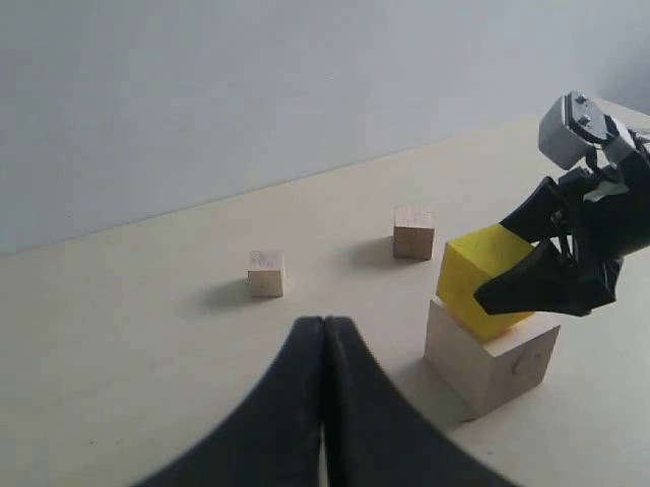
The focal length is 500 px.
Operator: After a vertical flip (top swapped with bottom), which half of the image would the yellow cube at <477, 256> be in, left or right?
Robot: right
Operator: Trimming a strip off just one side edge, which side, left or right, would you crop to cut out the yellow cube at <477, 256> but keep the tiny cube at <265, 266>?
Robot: right
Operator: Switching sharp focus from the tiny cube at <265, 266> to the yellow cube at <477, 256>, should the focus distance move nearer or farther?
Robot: nearer
